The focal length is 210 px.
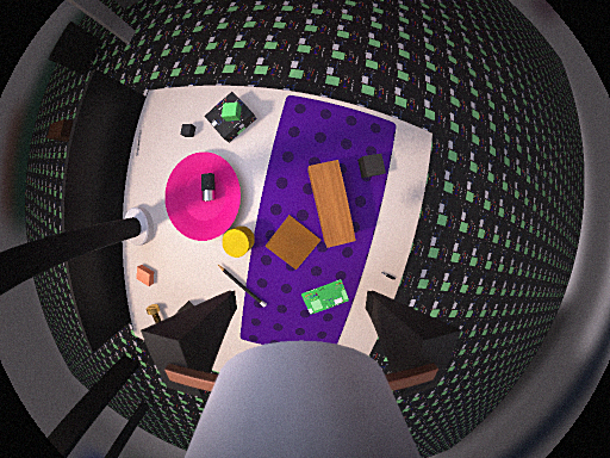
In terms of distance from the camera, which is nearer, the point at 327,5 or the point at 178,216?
the point at 178,216

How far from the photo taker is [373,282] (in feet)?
1.32

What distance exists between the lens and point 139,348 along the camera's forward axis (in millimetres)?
1227

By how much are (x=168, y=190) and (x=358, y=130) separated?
1.286 ft

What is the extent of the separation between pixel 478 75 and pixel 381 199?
1.75 meters

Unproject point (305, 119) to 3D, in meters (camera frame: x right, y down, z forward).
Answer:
(0.001, -0.204, 0.350)

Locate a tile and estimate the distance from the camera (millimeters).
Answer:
(292, 242), 381 millimeters

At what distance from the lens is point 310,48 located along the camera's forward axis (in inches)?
35.21

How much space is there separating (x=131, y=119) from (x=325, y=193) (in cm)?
56.5

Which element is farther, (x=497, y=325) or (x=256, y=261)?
(x=497, y=325)

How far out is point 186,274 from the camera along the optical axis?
0.40 meters

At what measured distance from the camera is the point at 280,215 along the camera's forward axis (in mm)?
378

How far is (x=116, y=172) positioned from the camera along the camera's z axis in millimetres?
375

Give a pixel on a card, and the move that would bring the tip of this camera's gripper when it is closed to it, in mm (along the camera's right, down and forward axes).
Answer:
[325, 297], offset (45, 81, 246)

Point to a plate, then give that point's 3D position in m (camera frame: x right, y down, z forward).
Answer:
(190, 202), at (-0.232, -0.054, 0.371)

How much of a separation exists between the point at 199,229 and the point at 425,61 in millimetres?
1604

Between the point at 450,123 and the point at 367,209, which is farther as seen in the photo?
the point at 450,123

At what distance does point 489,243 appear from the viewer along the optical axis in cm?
108.7

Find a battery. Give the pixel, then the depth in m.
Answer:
[207, 186], 0.340 m

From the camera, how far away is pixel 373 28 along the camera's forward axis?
854 millimetres

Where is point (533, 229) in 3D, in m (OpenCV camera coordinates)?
(2.136, 0.006, 1.074)

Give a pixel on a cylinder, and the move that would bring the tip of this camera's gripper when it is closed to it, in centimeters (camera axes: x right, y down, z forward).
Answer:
(237, 241), offset (-11.2, -3.7, 18.4)

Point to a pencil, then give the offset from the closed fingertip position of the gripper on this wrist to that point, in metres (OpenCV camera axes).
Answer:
(241, 285), offset (-0.125, 0.056, 0.233)
